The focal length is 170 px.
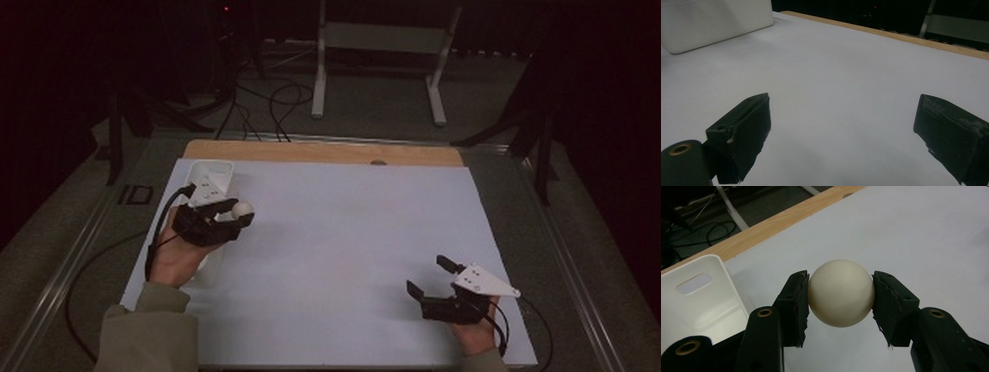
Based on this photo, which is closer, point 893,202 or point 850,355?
point 850,355

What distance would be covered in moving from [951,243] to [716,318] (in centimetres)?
44.9

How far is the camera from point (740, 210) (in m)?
1.639

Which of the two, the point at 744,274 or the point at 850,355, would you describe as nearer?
the point at 850,355

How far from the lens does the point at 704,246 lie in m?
1.378

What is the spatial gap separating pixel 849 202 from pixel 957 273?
0.958ft

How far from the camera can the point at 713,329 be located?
25.7 centimetres

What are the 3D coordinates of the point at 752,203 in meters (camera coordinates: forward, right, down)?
(1.700, -0.738, -0.770)

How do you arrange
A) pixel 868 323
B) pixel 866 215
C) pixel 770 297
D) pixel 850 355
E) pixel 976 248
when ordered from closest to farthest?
1. pixel 850 355
2. pixel 868 323
3. pixel 770 297
4. pixel 976 248
5. pixel 866 215

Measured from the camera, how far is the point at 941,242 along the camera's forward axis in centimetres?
33.3

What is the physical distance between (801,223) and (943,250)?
304 millimetres

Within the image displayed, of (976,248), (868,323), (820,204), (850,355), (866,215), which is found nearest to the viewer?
(850,355)

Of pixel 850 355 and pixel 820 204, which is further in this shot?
pixel 820 204

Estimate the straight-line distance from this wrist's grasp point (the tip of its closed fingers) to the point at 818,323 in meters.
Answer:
0.153

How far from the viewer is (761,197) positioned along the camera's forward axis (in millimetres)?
1756

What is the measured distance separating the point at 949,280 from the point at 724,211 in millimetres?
1945

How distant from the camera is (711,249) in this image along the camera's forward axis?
15.73 inches

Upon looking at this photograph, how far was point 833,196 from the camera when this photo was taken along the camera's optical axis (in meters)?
0.490

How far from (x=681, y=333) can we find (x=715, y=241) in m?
1.429

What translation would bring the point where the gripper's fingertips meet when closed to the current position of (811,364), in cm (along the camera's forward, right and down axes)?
(10.8, -2.8, 10.6)

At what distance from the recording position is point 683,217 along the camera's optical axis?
1.636 m

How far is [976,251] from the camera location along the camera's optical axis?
314 millimetres

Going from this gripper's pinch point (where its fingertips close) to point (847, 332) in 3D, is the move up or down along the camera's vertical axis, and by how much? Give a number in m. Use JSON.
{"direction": "down", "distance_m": 0.069}

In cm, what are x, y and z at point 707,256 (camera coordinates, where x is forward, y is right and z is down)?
(21.7, -15.3, -2.9)

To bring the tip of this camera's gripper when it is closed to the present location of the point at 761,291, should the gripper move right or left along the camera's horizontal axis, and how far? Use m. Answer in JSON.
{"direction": "left", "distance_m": 0.121}

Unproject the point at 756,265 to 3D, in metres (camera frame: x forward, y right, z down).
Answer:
(0.330, -0.135, -0.027)

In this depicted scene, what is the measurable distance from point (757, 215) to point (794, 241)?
1.427 m
